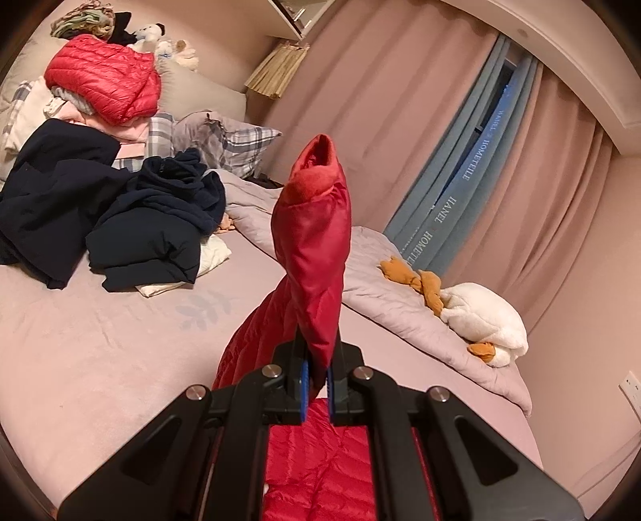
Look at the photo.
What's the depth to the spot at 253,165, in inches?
46.2 inches.
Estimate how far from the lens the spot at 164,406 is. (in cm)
That's 24.1 centimeters.
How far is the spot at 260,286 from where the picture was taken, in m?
Around 0.616 meters.
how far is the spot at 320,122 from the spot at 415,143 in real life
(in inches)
That's roughly 22.7 inches.
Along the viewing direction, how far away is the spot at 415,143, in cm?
Approximately 121.1 centimeters.
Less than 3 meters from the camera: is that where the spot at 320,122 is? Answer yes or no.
yes
